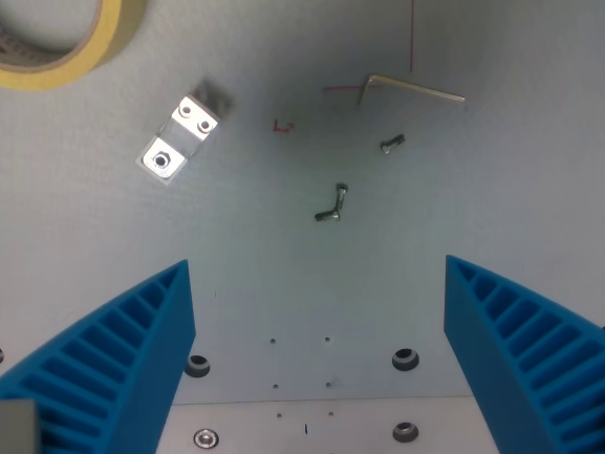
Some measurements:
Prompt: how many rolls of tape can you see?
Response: there's one roll of tape, partly cut off at the edge of the photo.

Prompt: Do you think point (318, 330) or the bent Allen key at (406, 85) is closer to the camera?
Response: Measured from the camera, the closer of point (318, 330) and the bent Allen key at (406, 85) is the bent Allen key at (406, 85).

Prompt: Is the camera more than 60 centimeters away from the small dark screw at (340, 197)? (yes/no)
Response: no

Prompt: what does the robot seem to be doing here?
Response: it looks like it may be getting ready to pick up small hardware from the table, though the gripper isn't holding anything yet.

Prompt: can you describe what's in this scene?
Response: it's a view down onto a grey work surface with blue ribbed gripper fingers coming in from both sides. a few small metal screws, a bent metal rod, a metal and clear part and part of a yellow tape roll are lying on it. there are also some red marks on the surface and a row of holes near the bottom.

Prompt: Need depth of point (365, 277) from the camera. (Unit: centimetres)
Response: The distance between the lens and point (365, 277) is 40.4 centimeters.

